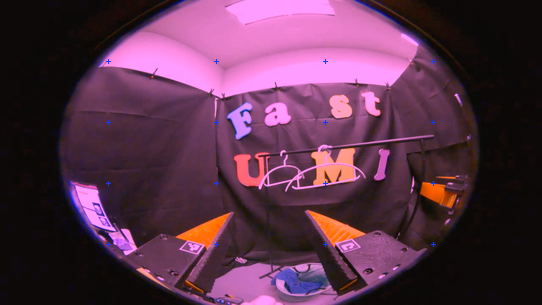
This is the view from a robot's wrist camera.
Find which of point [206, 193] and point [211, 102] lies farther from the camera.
point [211, 102]
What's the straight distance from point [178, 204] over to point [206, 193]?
~26.3 centimeters
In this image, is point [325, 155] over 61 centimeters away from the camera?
yes
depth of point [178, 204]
~70.3 centimeters
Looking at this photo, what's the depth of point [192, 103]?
~90.1 centimeters
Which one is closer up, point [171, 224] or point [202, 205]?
point [171, 224]
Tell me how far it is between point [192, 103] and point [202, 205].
~92.7 centimeters
